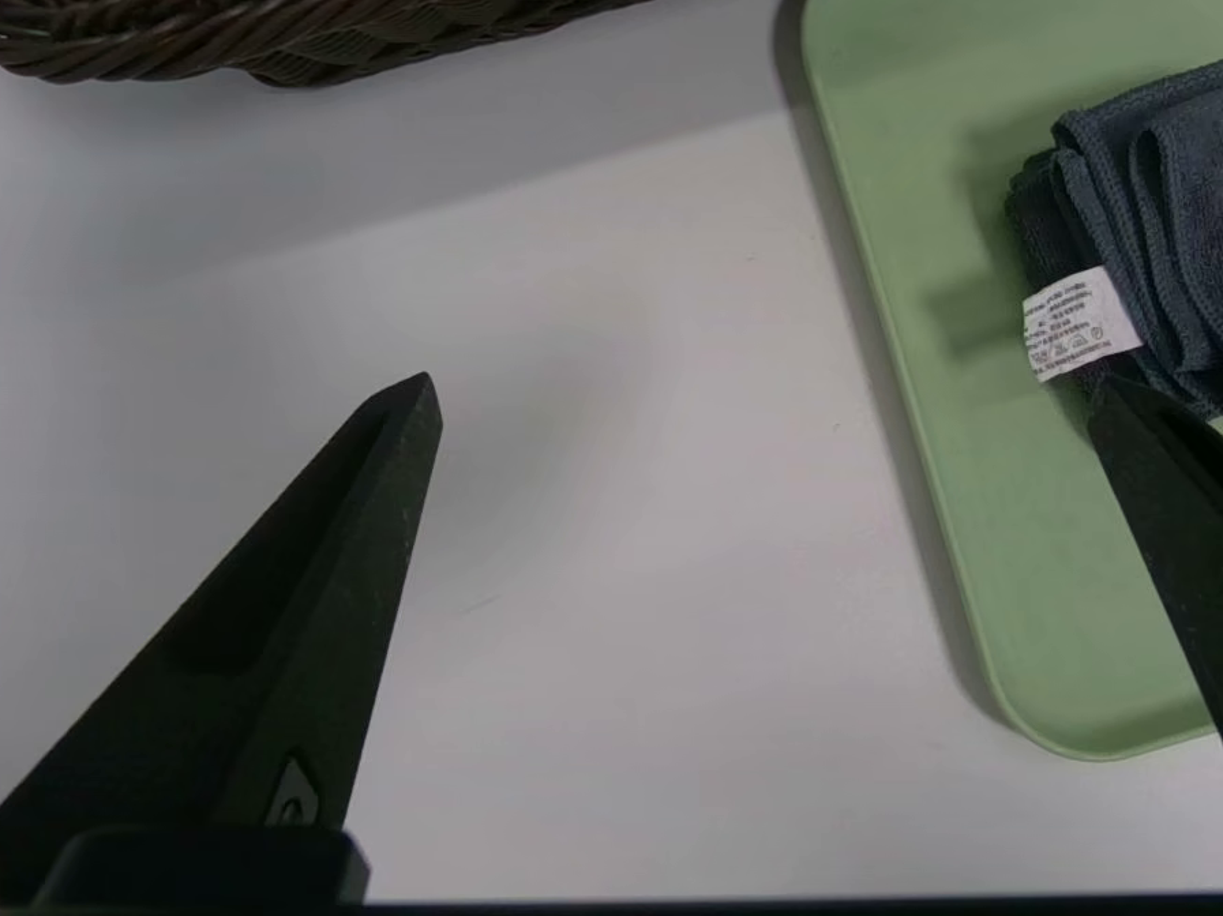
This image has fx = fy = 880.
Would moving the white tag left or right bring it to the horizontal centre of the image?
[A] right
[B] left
[B]
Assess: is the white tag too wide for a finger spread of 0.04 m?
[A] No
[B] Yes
[A]
